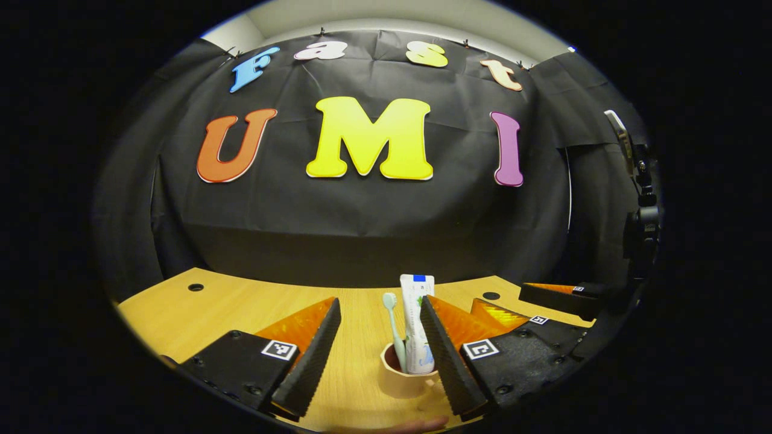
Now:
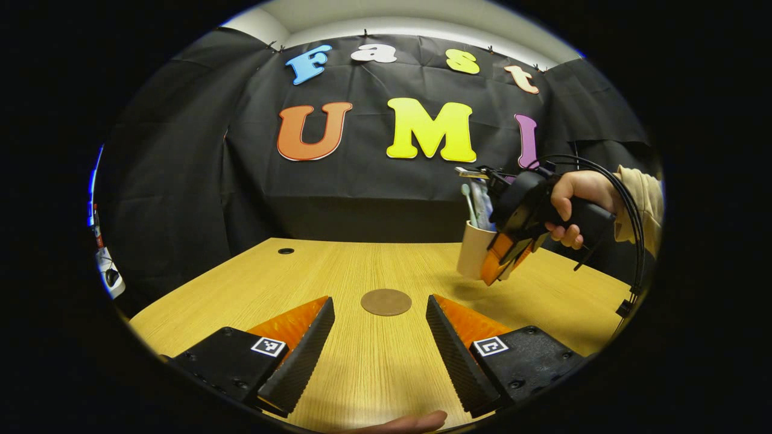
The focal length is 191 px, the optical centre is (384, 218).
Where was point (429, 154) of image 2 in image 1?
[364, 171]
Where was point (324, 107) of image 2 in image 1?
[248, 116]
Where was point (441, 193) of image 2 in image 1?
[377, 226]
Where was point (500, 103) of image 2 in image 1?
[472, 100]
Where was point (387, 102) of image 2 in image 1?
[316, 104]
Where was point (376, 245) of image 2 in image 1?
[292, 291]
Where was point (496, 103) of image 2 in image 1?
[466, 100]
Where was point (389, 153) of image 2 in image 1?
[310, 171]
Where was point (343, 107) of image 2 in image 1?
[266, 115]
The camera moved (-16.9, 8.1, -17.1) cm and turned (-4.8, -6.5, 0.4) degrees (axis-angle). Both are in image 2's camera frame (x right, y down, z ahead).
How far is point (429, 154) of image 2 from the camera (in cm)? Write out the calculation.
Match in image 1: (364, 171)
Lens distortion: too large to triangulate
Depth ≈ 66.1 cm
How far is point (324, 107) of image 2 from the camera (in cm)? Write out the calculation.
Match in image 1: (248, 116)
Lens distortion: too large to triangulate
Depth ≈ 60.5 cm
